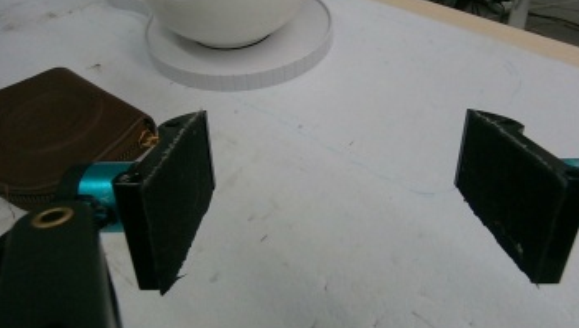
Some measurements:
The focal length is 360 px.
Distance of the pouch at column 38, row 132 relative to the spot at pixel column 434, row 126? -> 25.2 centimetres
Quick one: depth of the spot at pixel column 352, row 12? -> 35.4 centimetres
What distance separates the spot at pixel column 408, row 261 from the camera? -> 18.4 centimetres
